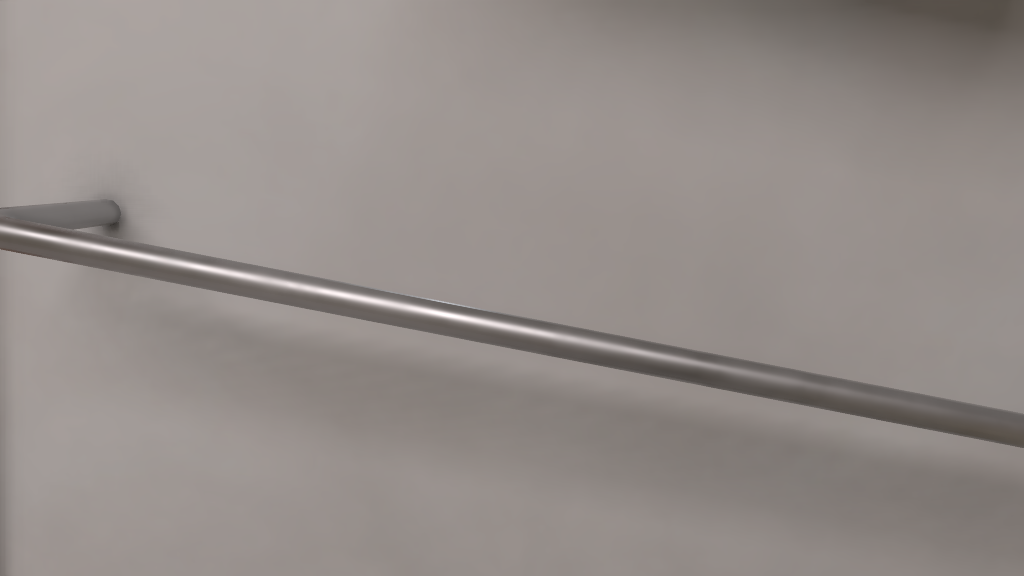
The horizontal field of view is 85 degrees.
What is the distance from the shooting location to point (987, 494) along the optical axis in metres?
0.41

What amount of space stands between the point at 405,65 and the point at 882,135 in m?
0.31

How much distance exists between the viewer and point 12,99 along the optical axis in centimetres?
39.2

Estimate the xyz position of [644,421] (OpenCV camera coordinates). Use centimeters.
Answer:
(9.8, 9.9, 41.8)

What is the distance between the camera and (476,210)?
0.39m

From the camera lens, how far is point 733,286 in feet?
1.29

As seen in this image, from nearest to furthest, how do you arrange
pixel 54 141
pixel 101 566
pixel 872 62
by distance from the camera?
pixel 872 62 → pixel 54 141 → pixel 101 566

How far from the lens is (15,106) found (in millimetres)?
393

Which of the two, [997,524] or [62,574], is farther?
[62,574]

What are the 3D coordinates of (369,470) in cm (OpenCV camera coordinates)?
(-11.1, 14.2, 43.9)

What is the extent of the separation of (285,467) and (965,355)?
0.51 metres

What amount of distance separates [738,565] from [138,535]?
0.48 metres

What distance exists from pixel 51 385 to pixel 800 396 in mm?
529

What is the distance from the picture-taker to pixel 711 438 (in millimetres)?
418

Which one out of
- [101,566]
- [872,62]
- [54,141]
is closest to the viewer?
[872,62]

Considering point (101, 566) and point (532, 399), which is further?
point (101, 566)

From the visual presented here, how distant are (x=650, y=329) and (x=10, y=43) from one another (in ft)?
1.58

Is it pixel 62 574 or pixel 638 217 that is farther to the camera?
pixel 62 574

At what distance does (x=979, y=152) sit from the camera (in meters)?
0.36

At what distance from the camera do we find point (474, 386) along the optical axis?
1.375ft

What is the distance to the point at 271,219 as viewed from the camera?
15.77 inches

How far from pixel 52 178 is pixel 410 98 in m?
0.27

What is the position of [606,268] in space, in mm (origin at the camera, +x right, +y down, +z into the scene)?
(66, -14, 395)
